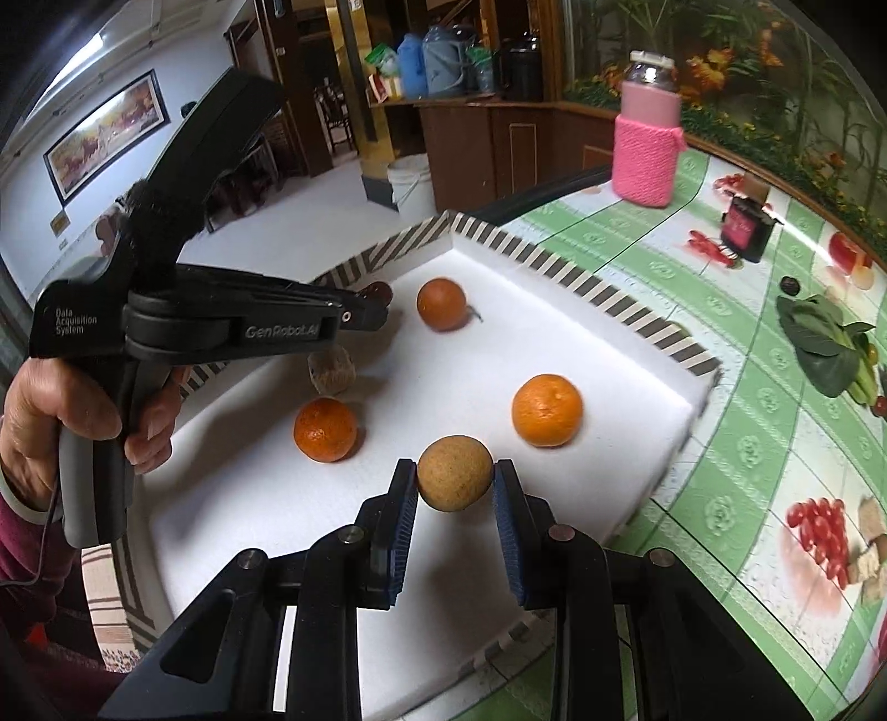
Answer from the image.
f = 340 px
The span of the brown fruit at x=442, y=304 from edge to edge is 1.2 inches.
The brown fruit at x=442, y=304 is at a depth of 7.8 inches.
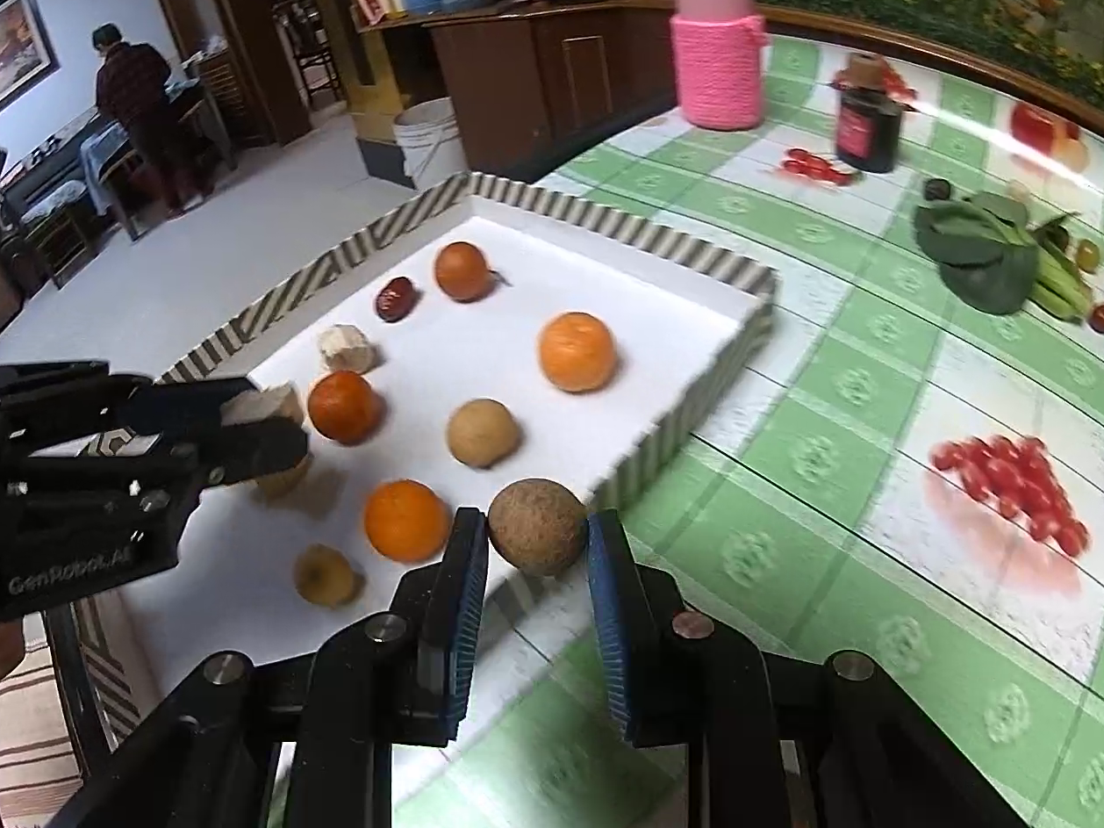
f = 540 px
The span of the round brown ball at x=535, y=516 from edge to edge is 0.9 inches.
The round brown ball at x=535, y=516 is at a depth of 4.5 inches.
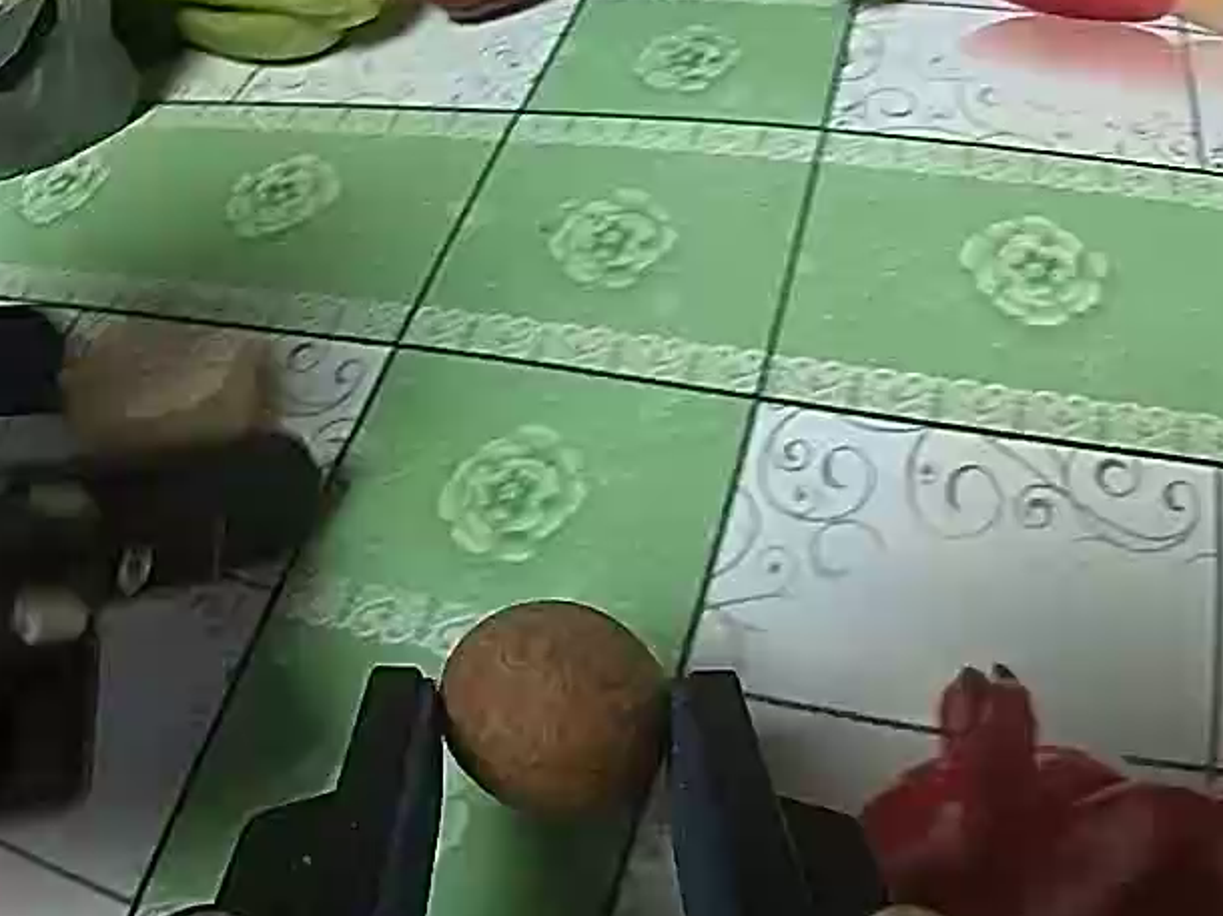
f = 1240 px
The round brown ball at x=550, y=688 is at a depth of 4.5 inches.
